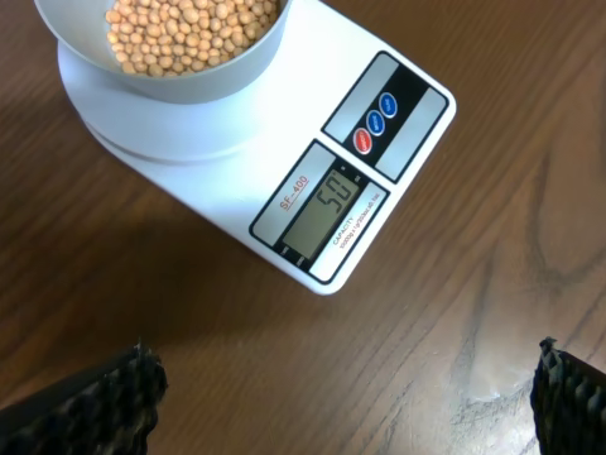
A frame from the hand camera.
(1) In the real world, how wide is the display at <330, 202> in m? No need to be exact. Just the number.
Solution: 0.02
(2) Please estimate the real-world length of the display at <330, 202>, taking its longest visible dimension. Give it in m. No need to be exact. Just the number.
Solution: 0.05
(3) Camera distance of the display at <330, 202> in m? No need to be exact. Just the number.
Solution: 0.24
